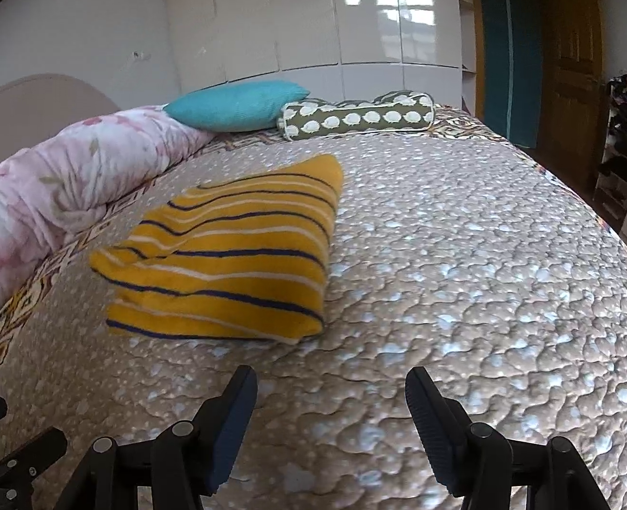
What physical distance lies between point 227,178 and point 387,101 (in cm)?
48.7

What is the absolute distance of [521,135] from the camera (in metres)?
2.481

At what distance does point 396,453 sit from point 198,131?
0.981 m

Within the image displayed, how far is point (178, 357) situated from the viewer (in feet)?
0.664

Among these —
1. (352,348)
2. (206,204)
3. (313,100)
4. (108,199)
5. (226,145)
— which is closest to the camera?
(352,348)

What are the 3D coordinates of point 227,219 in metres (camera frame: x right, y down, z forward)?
(-0.077, -0.033, 0.254)

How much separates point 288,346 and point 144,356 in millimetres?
130

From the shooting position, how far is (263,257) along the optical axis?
0.213 m

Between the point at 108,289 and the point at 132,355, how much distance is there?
145 millimetres

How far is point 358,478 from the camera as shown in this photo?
117mm

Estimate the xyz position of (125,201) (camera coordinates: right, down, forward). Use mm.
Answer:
(-483, -153, 637)

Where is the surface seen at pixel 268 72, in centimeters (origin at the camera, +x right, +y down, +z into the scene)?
(-34.8, -137.6, 188.3)

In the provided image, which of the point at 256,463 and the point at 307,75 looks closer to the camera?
the point at 256,463

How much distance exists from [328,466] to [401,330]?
0.106 metres

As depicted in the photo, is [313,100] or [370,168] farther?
[313,100]

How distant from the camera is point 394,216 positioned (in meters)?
0.336

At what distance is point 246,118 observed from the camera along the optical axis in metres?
0.792

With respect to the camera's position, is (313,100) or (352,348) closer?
(352,348)

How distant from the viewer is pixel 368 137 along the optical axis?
2.141 ft

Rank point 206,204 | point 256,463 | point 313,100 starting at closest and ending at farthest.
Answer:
point 256,463 → point 206,204 → point 313,100

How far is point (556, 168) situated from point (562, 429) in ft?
10.317

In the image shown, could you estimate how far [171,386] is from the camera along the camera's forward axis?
0.181 metres

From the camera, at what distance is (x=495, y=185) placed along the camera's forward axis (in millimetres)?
386
